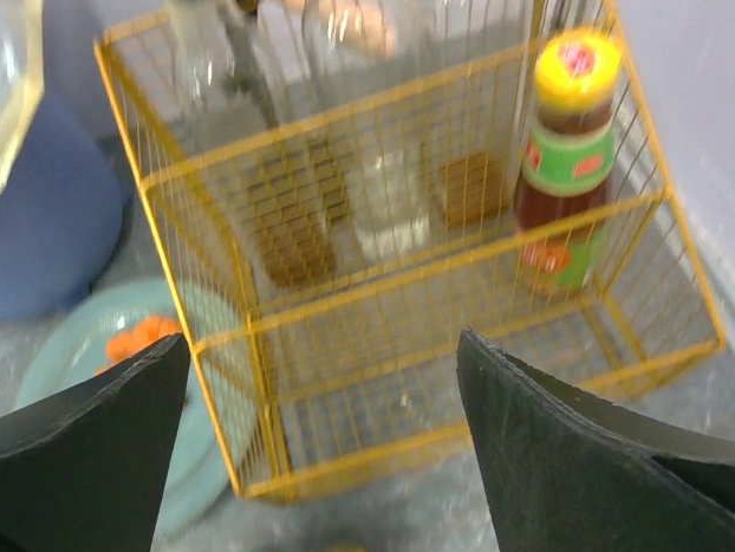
Measured left/right from the fingertips, the teal plate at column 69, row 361 sits 22 centimetres left.
The basket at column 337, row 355 lies to the gripper's right.
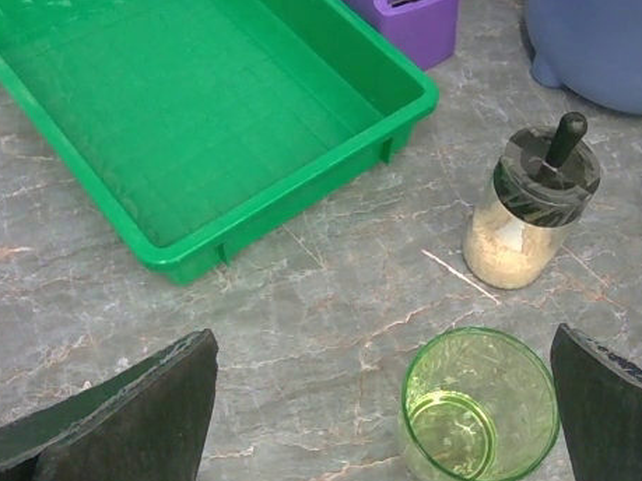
Measured left/right from the fingertips, the bottle at column 541, row 186 sits 9 centimetres right.
The green tray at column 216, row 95 lies to the gripper's left.
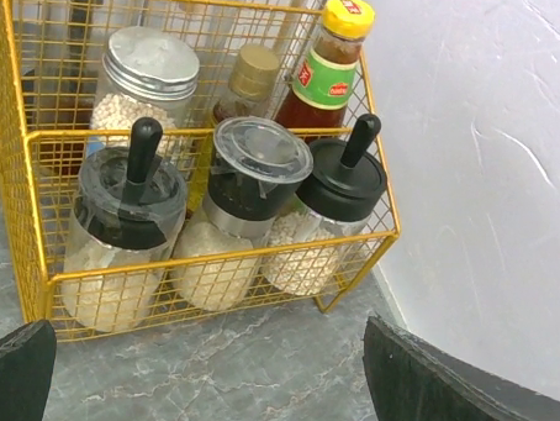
Measured left/right from the fingertips, the sauce bottle at column 321, row 85 sits 8 centimetres right.
The black knobbed lid at column 343, row 188 lies to the gripper's right.
